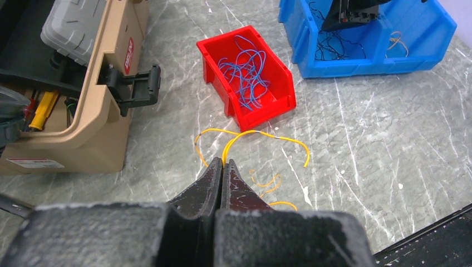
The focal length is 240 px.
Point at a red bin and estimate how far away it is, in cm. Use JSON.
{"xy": [219, 47], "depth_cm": 46.2}
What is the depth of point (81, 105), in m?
0.251
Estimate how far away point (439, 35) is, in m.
0.489
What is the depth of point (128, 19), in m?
0.414
